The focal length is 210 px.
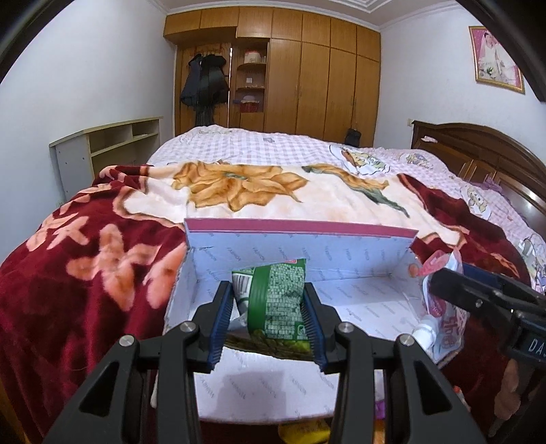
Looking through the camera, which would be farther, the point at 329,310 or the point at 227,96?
the point at 227,96

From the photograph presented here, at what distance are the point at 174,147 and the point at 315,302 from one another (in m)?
0.995

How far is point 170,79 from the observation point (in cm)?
230.7

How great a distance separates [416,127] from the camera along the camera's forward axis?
1.570 m

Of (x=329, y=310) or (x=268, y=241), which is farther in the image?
(x=268, y=241)

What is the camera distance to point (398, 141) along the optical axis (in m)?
2.014

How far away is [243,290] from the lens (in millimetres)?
108

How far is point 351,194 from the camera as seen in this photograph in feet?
1.561

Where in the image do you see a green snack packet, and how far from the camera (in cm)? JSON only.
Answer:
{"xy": [278, 301], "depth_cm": 10.5}

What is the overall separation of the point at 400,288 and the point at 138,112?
103.41 inches

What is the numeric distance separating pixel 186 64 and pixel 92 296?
11.902 feet

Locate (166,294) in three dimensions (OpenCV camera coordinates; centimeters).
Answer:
(-10.7, 6.6, 20.4)

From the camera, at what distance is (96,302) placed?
0.173 m

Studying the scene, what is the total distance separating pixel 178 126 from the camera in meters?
2.890

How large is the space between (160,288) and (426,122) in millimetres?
2525

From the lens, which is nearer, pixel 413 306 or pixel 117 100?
pixel 413 306

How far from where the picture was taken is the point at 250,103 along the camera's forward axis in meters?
2.526

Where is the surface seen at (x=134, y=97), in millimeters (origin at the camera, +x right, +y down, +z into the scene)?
(-1408, -1475, 1583)
